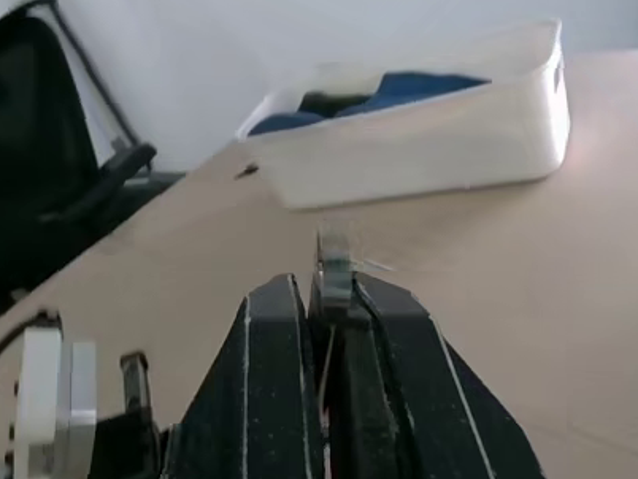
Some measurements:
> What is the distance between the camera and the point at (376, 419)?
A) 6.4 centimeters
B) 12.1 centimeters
A
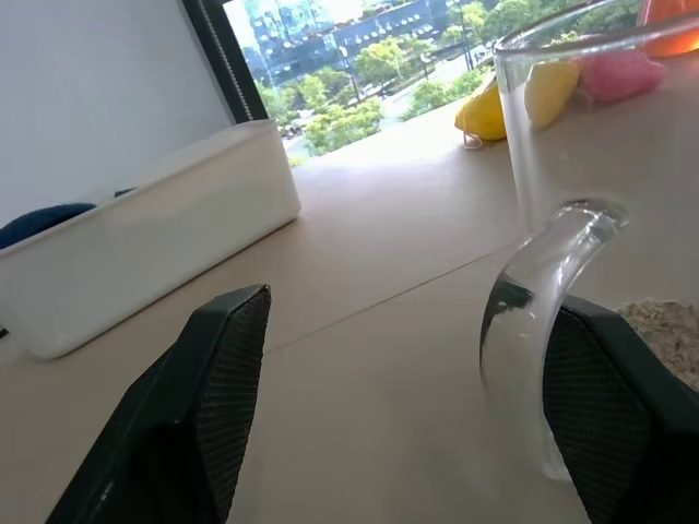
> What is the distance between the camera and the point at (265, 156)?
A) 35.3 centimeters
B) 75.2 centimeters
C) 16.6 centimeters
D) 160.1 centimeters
A
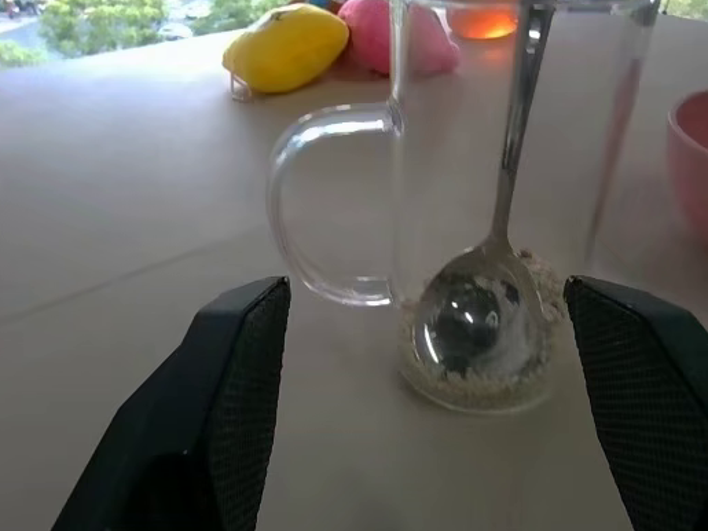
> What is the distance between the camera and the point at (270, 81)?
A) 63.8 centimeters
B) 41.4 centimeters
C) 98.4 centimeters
B
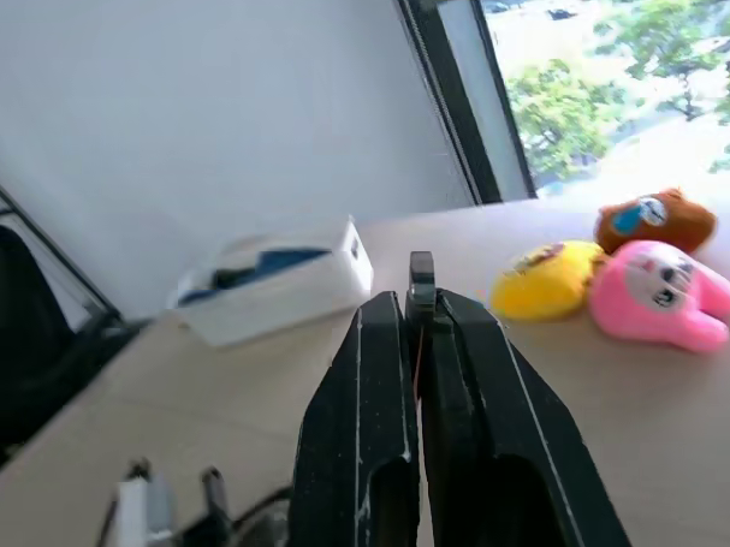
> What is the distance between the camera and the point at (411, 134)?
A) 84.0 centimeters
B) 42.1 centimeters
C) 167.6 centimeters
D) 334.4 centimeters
A
